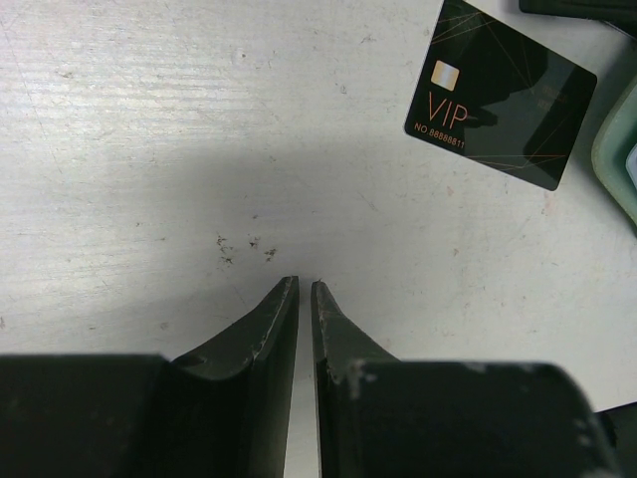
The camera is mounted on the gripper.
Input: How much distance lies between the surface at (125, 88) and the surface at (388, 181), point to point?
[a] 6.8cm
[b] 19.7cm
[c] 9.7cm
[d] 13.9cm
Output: [c] 9.7cm
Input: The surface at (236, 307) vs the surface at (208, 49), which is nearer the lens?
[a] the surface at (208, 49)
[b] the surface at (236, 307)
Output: [a] the surface at (208, 49)
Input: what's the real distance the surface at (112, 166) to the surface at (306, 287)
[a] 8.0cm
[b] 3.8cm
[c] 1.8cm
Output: [a] 8.0cm
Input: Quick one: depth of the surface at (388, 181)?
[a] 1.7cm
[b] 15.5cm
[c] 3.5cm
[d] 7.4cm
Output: [b] 15.5cm
